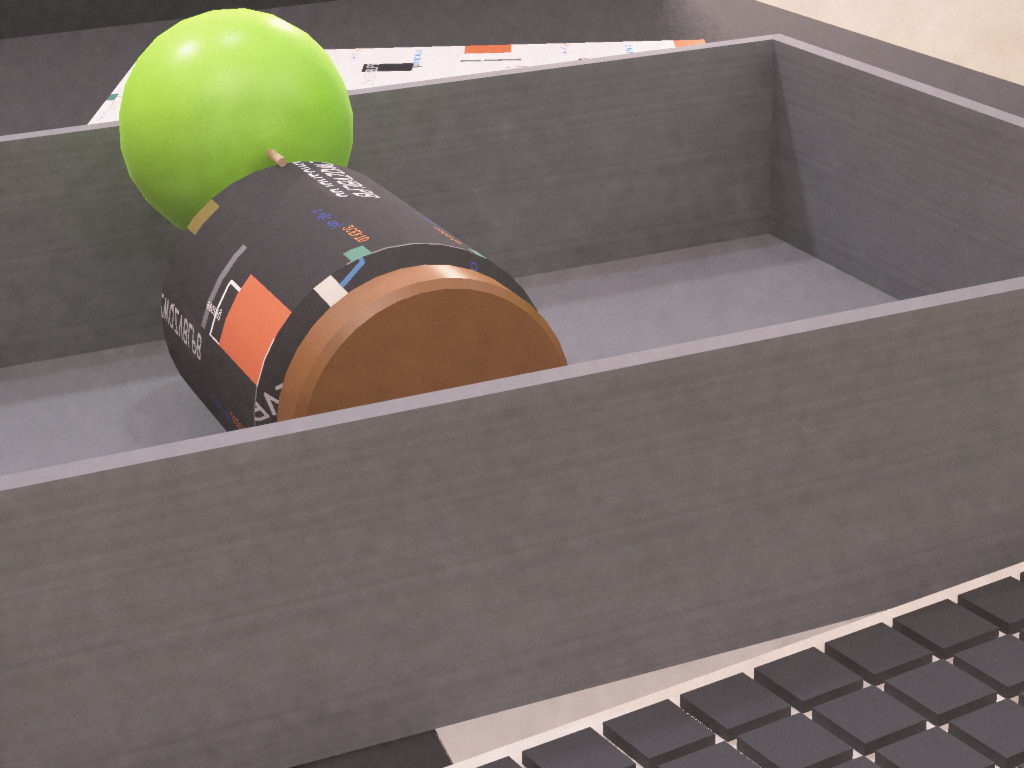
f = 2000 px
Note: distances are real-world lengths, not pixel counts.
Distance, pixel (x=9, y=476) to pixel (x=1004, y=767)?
Approx. 198mm
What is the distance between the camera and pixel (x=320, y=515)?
Approx. 401mm
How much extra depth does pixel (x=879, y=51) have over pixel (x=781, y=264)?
Approx. 318mm
